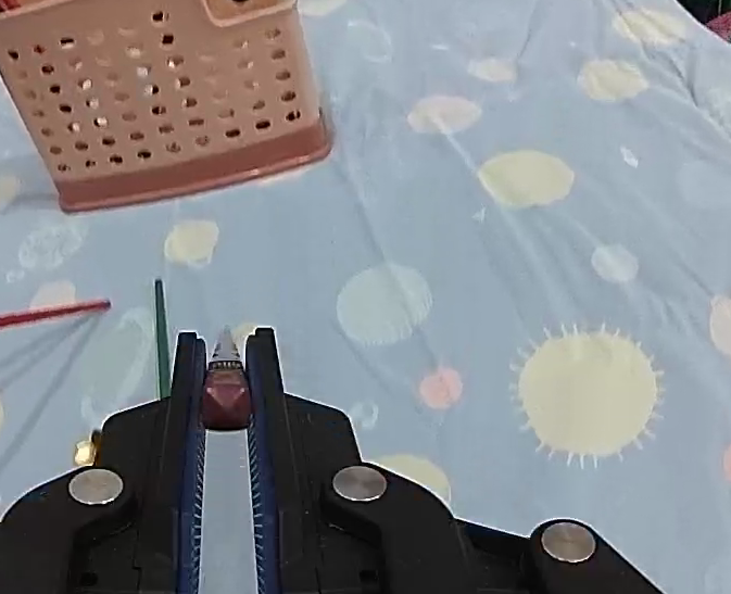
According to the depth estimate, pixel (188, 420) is 9.5 cm from the camera.
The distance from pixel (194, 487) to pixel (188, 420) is 1.3 cm.
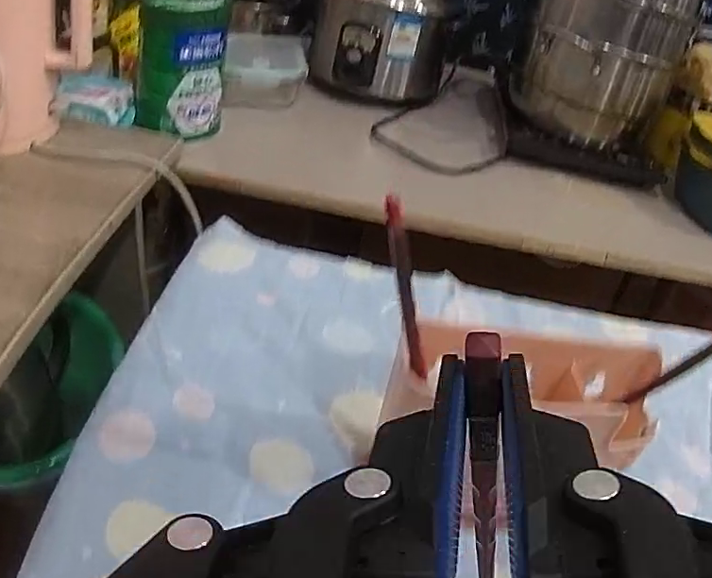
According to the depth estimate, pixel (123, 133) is 68.4 cm from the camera.
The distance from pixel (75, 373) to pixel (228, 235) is 32.0 cm.
